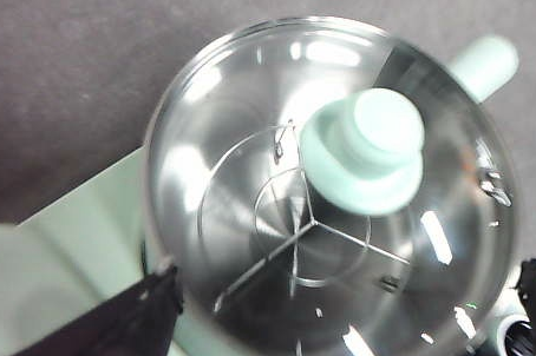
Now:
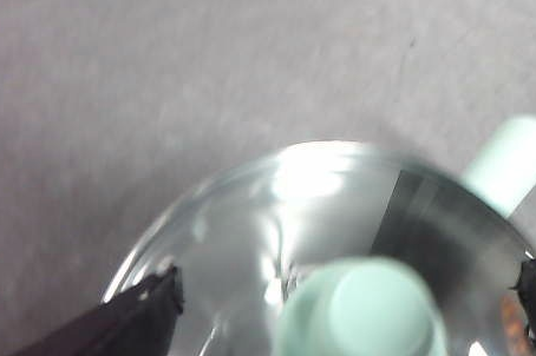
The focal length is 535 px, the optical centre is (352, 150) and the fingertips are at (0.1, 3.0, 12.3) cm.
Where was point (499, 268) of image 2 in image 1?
[463, 136]
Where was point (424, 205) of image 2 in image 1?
[411, 84]
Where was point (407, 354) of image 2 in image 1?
[404, 150]
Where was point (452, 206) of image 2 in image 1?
[434, 89]
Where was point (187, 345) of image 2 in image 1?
[211, 150]
